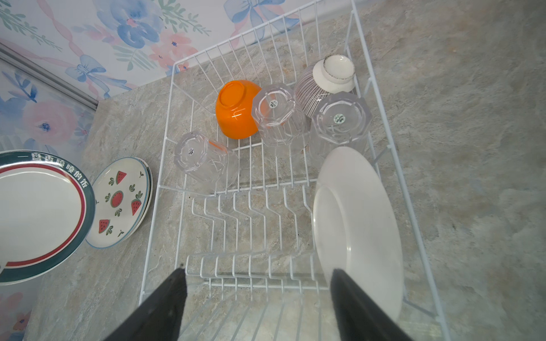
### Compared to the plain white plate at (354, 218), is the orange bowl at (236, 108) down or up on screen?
up

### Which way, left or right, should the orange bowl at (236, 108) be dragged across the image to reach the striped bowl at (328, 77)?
right

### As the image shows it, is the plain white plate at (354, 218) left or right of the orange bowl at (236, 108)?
right

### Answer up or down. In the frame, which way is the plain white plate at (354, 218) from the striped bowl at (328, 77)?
down

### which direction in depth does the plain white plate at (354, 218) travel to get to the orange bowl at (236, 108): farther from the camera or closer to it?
farther

